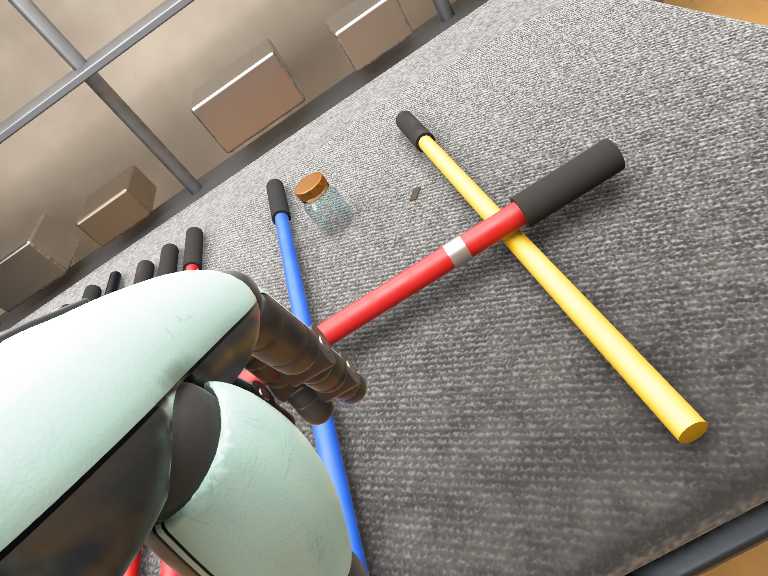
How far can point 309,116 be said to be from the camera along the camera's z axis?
1.81 m

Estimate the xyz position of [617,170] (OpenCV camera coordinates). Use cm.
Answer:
(27.7, -13.9, 63.0)

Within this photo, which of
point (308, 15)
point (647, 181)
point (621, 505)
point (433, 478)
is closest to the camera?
point (621, 505)

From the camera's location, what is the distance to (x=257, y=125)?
1723mm

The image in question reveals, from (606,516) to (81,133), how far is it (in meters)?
2.27

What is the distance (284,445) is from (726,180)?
0.65 m

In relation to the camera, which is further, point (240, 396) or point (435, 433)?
point (435, 433)

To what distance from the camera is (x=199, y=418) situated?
0.276ft

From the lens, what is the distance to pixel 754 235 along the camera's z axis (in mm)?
525

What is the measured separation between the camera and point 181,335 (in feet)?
0.30

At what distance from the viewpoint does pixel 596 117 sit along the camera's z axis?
77.4 centimetres

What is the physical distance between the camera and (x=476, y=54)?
3.667ft

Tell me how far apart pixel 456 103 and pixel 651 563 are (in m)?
0.83

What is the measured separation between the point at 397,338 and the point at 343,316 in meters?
0.07

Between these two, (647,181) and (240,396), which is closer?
(240,396)

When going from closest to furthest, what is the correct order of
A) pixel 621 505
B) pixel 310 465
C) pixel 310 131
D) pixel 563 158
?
pixel 310 465
pixel 621 505
pixel 563 158
pixel 310 131

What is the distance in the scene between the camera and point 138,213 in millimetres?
1790

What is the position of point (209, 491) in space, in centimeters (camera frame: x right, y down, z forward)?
(-2.7, 3.1, 8.1)

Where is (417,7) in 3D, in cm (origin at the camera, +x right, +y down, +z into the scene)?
(13.3, -111.4, 210.9)

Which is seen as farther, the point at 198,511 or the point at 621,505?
the point at 621,505

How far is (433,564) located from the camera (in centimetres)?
47.1

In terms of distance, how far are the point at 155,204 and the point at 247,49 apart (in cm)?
76.7

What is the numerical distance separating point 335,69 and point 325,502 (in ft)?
7.47
